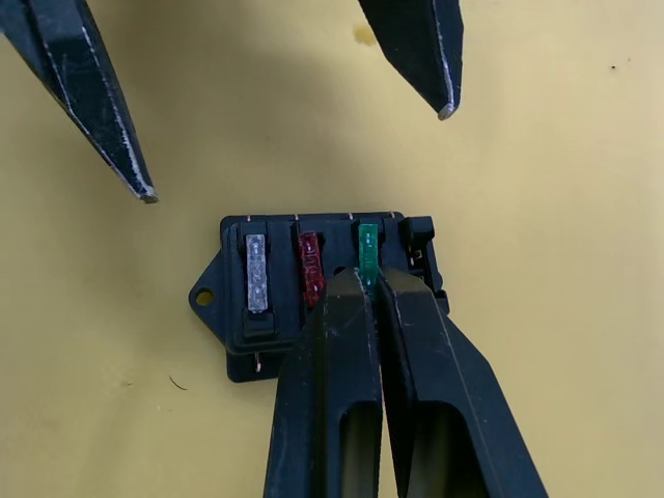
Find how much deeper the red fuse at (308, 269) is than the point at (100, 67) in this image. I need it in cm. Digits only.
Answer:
4.3
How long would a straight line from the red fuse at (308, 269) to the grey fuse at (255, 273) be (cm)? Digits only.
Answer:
1.6
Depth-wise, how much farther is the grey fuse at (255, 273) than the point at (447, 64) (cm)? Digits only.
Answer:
2.2
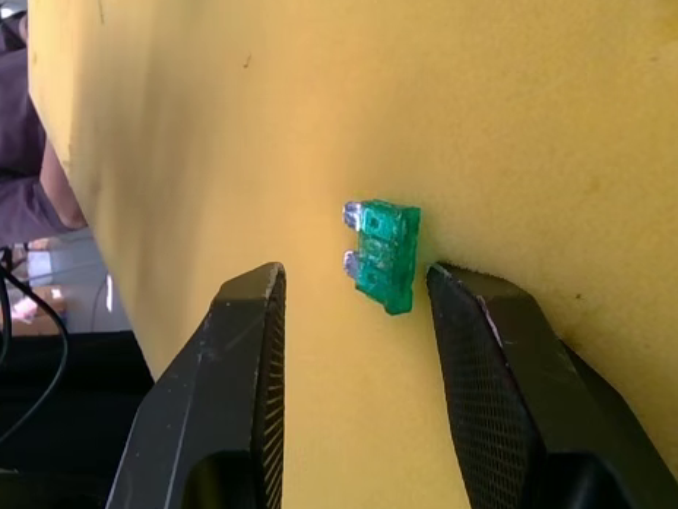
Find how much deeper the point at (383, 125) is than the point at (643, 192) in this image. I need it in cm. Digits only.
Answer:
3.6
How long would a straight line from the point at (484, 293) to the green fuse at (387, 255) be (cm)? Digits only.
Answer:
2.4
